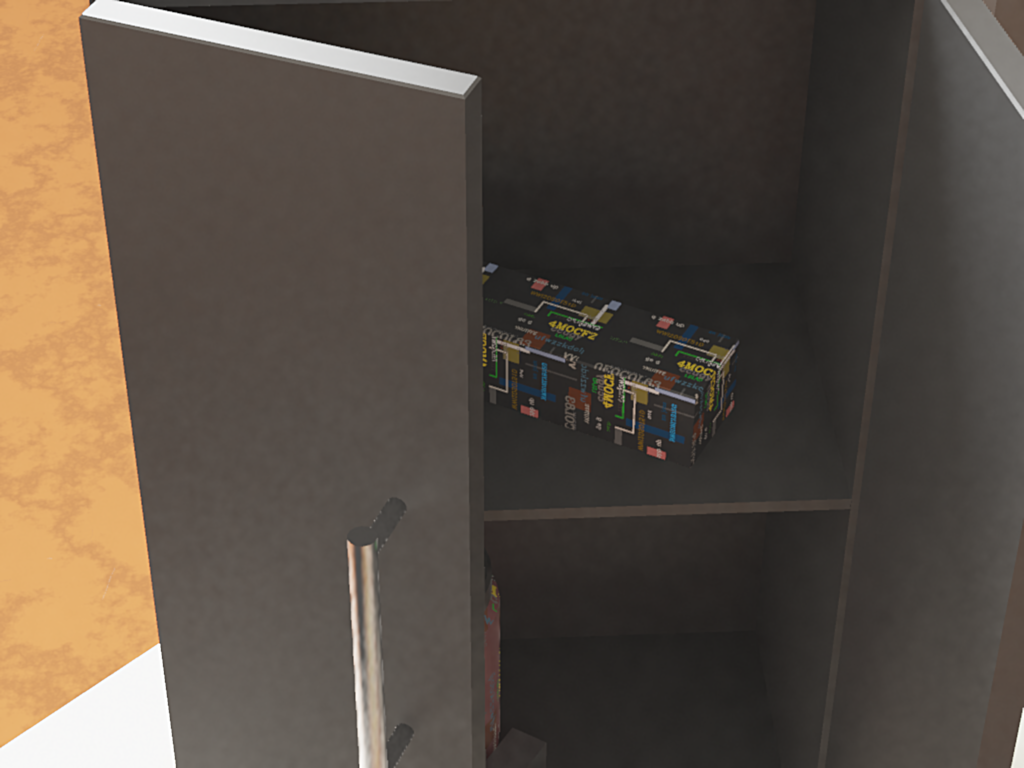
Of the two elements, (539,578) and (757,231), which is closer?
(757,231)

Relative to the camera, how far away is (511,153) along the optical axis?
102.4 centimetres

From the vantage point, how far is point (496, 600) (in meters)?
1.09

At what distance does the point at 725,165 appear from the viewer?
103.4cm

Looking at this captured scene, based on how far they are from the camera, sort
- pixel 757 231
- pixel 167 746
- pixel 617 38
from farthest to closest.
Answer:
pixel 167 746
pixel 757 231
pixel 617 38

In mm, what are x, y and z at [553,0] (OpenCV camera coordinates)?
(18, -163, 977)

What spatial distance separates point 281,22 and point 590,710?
0.40 metres

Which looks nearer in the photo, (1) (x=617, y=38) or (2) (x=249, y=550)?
(2) (x=249, y=550)

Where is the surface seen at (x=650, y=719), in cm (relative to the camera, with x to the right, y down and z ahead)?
(7.1, 17.1, 116.8)

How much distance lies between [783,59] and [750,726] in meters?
0.35

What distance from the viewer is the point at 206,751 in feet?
3.22

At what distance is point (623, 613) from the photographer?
1.21 m

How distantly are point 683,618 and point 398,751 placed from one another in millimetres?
330

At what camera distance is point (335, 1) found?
30.86 inches

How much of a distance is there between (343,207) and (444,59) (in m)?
0.24

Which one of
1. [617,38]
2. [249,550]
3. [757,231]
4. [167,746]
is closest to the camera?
[249,550]

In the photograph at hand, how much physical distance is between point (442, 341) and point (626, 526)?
39.5cm

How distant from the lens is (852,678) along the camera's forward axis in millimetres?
976

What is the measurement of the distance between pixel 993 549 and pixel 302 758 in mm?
320

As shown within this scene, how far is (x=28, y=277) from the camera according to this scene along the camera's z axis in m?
2.57

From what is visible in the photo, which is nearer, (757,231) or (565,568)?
(757,231)

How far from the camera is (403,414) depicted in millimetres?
819

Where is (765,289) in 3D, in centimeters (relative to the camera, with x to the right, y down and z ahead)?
(11.6, -4.3, 105.2)
